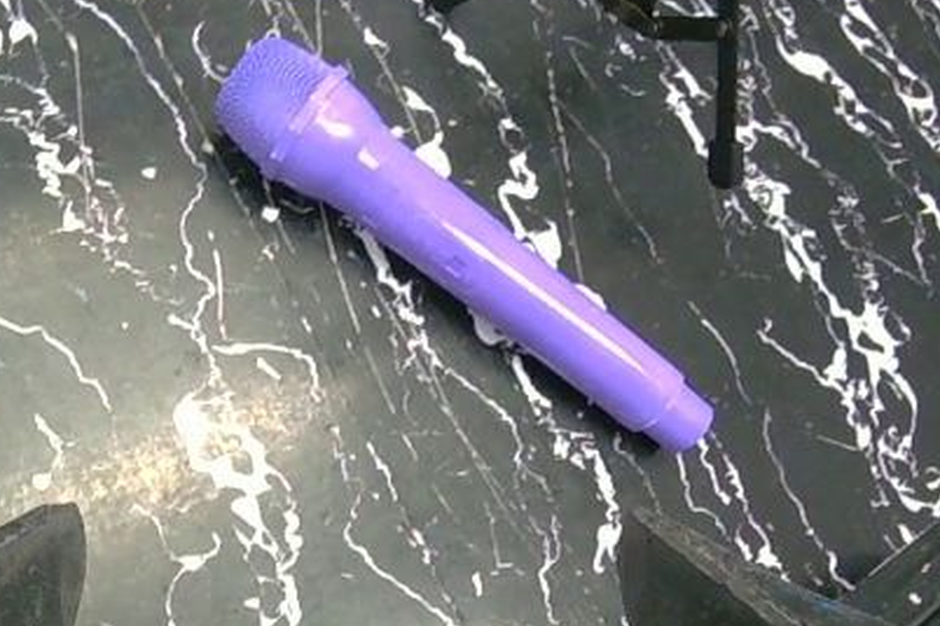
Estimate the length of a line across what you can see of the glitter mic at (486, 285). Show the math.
Physical span ≈ 22.6 cm
Edges: (239, 63), (667, 448)
Apparent span = √((667 − 239)² + (448 − 63)²) = 576 px
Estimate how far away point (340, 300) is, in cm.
36.4
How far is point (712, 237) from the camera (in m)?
0.436
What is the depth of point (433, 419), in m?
0.363
